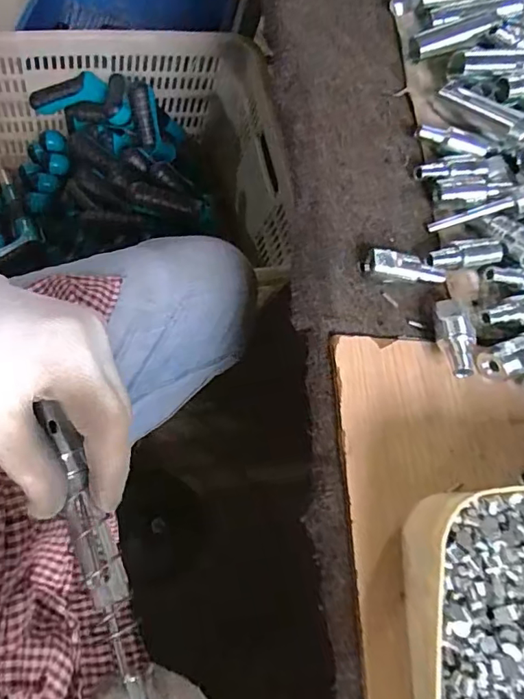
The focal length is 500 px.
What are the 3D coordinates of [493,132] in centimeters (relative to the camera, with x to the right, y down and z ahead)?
(17.1, -17.1, 40.6)

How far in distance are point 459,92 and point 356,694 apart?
0.414 meters

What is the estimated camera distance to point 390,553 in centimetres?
31.3

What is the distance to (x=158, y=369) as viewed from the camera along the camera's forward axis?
46.8cm

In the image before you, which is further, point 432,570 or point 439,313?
point 439,313

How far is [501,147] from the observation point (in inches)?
16.12

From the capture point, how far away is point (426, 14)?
1.475ft

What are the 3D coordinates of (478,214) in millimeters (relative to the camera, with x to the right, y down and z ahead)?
(150, -102, 390)

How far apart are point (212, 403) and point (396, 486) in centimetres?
58.0

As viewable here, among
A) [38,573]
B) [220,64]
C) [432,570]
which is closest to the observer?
[432,570]

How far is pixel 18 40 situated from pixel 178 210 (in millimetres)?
360

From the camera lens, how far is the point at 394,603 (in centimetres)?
30.7

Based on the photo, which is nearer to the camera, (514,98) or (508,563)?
(508,563)

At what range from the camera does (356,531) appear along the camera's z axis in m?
0.314

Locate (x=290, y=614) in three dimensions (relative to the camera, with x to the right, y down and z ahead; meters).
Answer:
(0.028, 0.400, 0.857)

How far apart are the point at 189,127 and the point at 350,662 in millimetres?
843

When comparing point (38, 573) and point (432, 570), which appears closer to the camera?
point (432, 570)

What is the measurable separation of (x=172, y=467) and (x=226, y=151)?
55.1 cm

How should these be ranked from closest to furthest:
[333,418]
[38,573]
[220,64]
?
[333,418], [38,573], [220,64]

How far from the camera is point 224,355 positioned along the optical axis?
0.517 meters

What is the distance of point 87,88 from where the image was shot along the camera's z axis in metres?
0.715

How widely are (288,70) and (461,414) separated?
0.301 metres

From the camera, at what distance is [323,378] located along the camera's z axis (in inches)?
13.55
